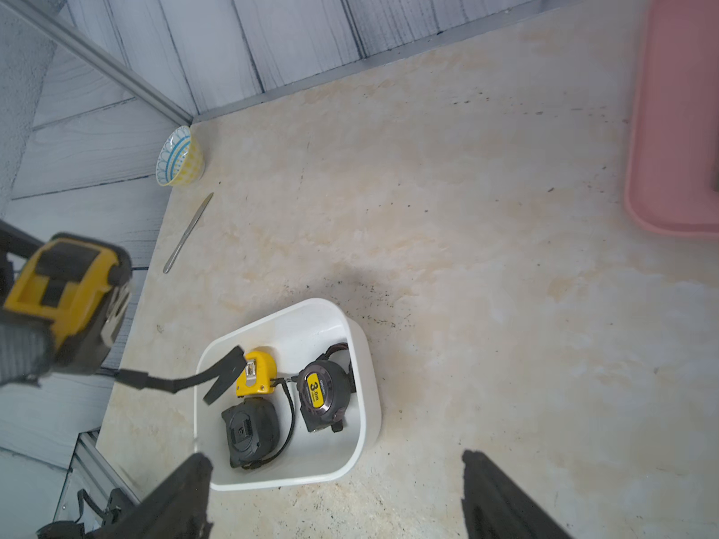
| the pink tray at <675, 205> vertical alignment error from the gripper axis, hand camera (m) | 0.037 up |
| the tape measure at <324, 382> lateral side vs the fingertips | left |
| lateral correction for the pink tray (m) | 0.255 to the right |
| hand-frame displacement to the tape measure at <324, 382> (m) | 0.017 to the left; 0.142 down; 0.183 forward |
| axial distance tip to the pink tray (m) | 0.172 |
